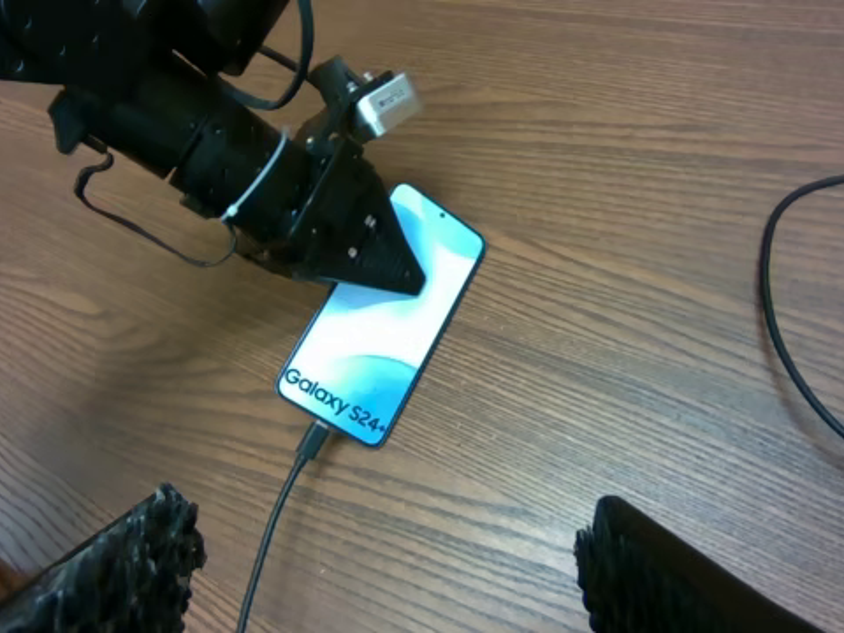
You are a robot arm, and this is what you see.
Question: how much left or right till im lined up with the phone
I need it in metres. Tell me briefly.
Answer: My estimate is 0.019 meters to the left.

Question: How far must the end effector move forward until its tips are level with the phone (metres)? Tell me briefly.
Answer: Still 0.250 meters.

